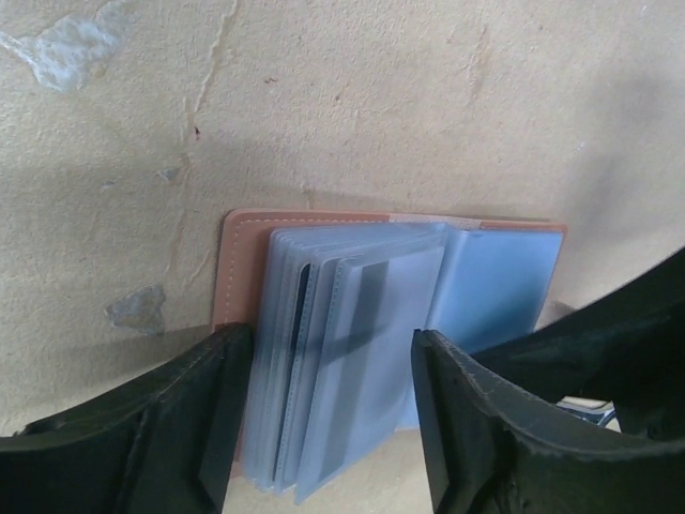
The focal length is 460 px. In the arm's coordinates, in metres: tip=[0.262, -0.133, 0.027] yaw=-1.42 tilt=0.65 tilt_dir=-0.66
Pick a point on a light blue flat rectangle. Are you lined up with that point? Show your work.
Light blue flat rectangle: pixel (487, 284)
Spot straight below the gripper: (330, 335)
Offset right in the image ≈ 0.076 m
Offset up in the image ≈ -0.004 m
Image right, in the arm's axes = (cos(yaw), sin(yaw)) = (cos(-1.42), sin(-1.42)) = (0.150, -0.989)
Image up, in the arm's axes = (-sin(yaw), cos(yaw)) = (0.989, 0.150)
Move = offset right × image right + offset up × image up = 0.076 × (0.150, -0.989) + (-0.004) × (0.989, 0.150) = (0.007, -0.076) m
Target = tip + move = (0.262, -0.133) + (0.007, -0.076) = (0.269, -0.209) m
Length of the move = √(0.007² + (-0.076)²) = 0.076 m
Lined up (within 0.02 m)? 0.076 ≥ 0.02, so no
